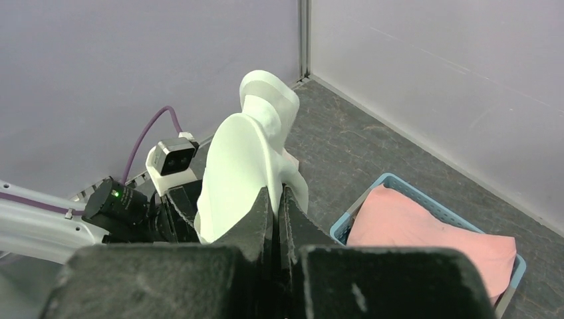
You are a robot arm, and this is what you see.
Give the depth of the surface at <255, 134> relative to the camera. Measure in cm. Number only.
14.2
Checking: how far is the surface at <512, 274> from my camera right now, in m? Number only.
0.501
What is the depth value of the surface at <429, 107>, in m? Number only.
0.736
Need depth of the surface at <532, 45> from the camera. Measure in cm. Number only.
50.8
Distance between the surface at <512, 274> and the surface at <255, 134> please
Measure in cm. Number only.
59.2
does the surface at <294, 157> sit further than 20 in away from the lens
Yes
